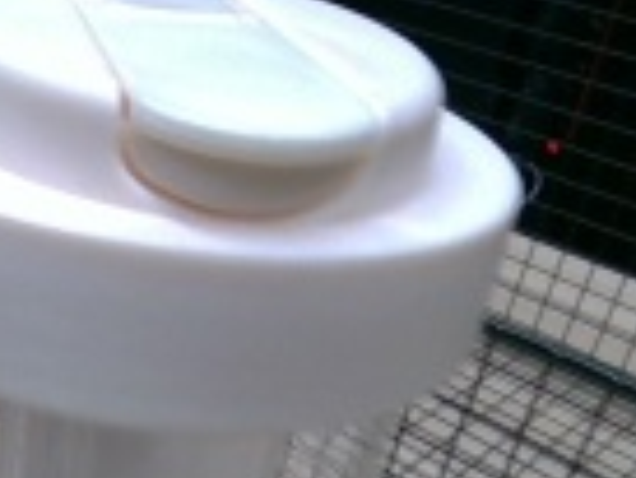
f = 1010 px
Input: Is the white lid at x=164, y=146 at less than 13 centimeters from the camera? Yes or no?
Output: yes
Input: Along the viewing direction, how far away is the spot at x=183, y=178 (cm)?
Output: about 9.4 centimeters
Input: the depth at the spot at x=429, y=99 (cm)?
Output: about 11.4 centimeters
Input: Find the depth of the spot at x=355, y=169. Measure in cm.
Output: about 10.1 centimeters
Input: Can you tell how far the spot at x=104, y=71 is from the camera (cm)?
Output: about 9.8 centimeters
